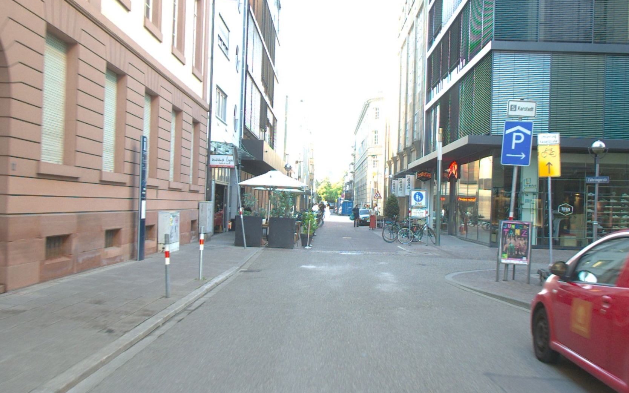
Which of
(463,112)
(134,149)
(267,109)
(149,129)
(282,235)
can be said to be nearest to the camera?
(134,149)

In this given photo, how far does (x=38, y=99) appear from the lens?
957 centimetres

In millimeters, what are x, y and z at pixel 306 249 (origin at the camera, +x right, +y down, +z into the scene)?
(-274, 1759, 21351)

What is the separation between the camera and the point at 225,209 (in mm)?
28702

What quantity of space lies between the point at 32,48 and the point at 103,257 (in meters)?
4.57

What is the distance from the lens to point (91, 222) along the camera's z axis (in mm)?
11778

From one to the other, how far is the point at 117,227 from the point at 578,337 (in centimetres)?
1025

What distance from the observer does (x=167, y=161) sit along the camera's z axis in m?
17.5

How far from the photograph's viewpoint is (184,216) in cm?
1948

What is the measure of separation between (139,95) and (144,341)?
8999mm

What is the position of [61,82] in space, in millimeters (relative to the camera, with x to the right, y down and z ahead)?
(-4560, -1962, 10987)

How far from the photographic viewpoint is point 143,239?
14394 mm

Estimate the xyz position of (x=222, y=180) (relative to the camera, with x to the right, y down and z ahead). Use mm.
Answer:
(-4100, -679, 27103)

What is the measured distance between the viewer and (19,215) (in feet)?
30.0

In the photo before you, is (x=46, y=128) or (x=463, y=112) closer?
(x=46, y=128)

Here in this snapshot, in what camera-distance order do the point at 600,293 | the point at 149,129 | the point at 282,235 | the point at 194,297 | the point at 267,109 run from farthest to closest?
the point at 267,109 → the point at 282,235 → the point at 149,129 → the point at 194,297 → the point at 600,293

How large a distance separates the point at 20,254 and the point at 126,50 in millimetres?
6040

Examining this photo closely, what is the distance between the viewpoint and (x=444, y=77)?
34550 millimetres

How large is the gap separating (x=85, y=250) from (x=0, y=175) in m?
3.23

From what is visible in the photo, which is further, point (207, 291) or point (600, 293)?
point (207, 291)

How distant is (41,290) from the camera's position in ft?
30.9

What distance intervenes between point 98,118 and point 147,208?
3.95 metres

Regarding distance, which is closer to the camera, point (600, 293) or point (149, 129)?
point (600, 293)
